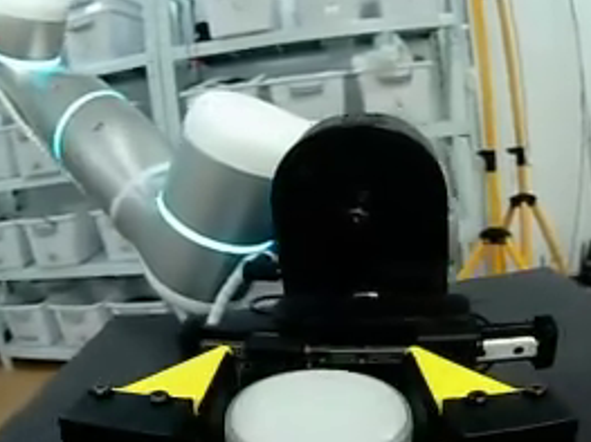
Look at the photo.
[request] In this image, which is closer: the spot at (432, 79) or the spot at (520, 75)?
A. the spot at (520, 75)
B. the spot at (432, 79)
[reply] B
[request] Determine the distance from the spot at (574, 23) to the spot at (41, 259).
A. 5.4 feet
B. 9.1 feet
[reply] B
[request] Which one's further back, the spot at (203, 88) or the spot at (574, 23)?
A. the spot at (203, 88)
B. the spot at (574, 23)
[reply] B
